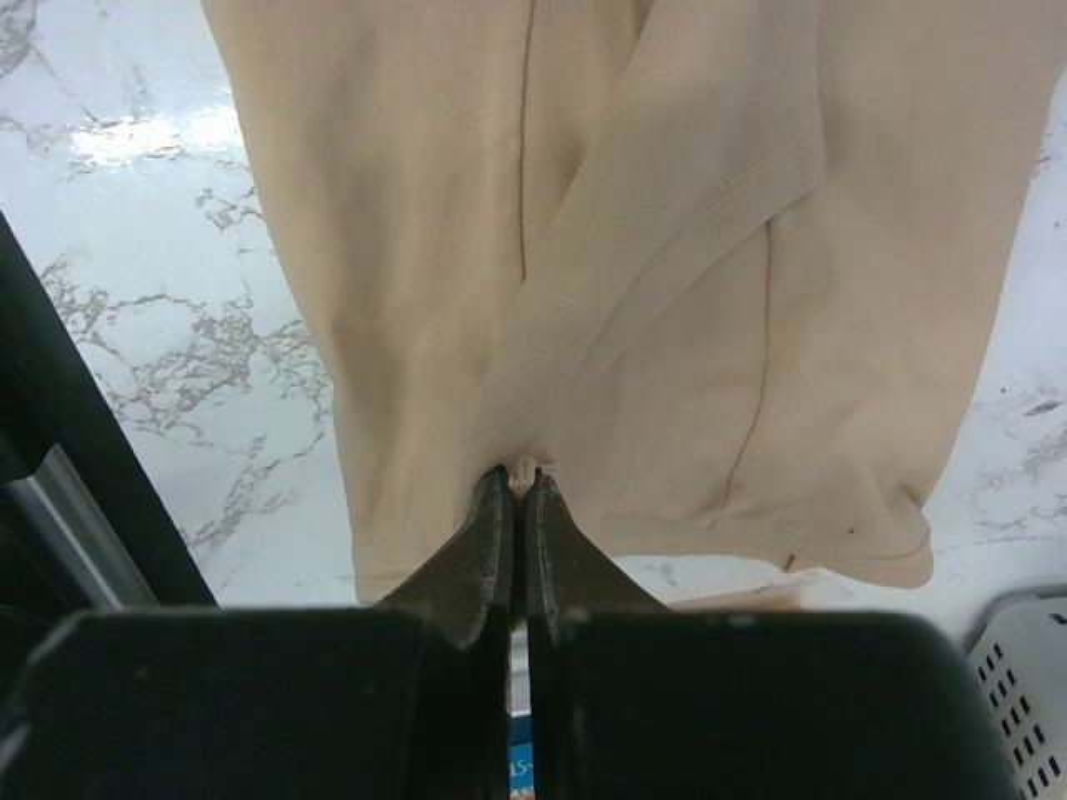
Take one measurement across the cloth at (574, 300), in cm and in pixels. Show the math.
Physical size ≈ 23.1 cm
Edges: (297, 300), (996, 300)
Size in the image = 996 − 297 = 699 px
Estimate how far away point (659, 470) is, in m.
0.257
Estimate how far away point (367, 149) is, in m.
0.180
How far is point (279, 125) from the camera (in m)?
0.170
